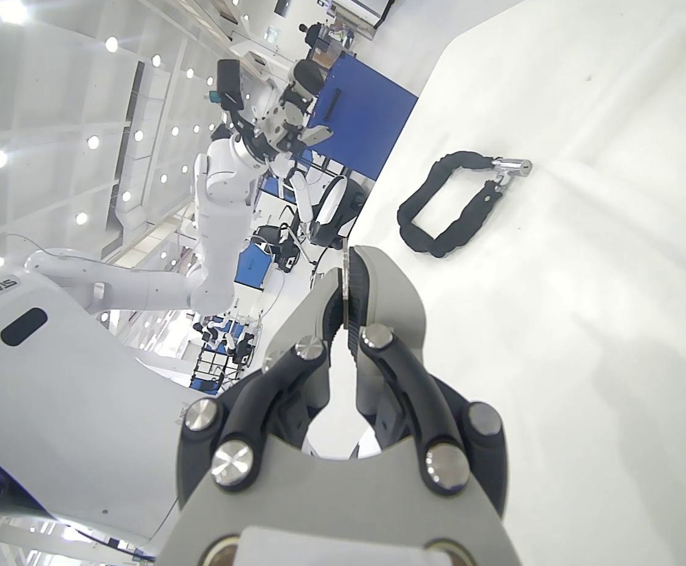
- The lock near (455,162) vs pixel (492,374), which is nearer the lens?
- Pixel (492,374) sits closer.
- Pixel (262,30) vs pixel (366,145), which is nearer the lens?
- Pixel (366,145) sits closer.
- Pixel (387,219) vs pixel (567,264), which is nearer the lens?
- Pixel (567,264) sits closer.
